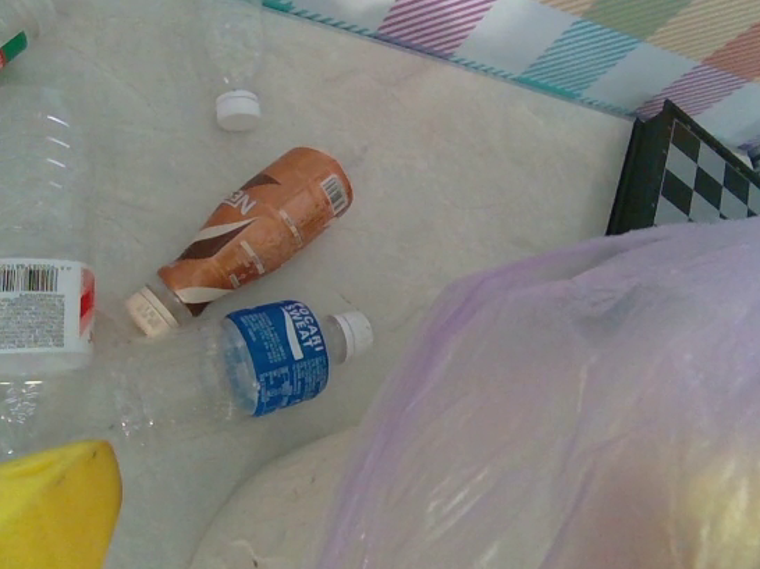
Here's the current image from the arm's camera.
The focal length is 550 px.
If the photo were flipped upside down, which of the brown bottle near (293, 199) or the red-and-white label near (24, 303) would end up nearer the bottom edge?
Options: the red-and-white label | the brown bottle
the brown bottle
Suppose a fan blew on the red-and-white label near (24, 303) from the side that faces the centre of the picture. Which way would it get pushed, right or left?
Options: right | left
left
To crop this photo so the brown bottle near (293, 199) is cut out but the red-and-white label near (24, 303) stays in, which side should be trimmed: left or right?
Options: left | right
right
